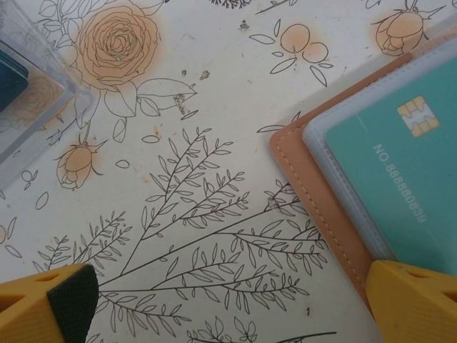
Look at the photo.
**From where this photo was taken, how far away is the teal credit card at pixel (x=394, y=149)?
A. 5.8 centimetres
B. 9.0 centimetres**
B

**Q: lateral offset of the card holder at pixel (x=290, y=153) from the end effector's fingertips.
A. 2.2 centimetres left
B. 2.2 centimetres right**
B

**If I wanted my jaws lined up with the teal credit card at pixel (x=394, y=149), how far would I slide sideways?
A. 5.3 centimetres right
B. 5.3 centimetres left**
A

**How much approach distance remains between the fingertips and the card holder at pixel (x=290, y=153)?
A. 5.4 centimetres
B. 0.9 centimetres
C. 2.9 centimetres
D. 1.6 centimetres**
C

**How big a vertical shift, in the end effector's frame, aims the gripper at the card holder at pixel (x=290, y=153)?
A. 3.2 centimetres down
B. 3.2 centimetres up**
B

**Q: Based on the wrist camera image, which vertical direction must the end effector shift to point directly at the teal credit card at pixel (x=394, y=149)?
A. up
B. down**
A

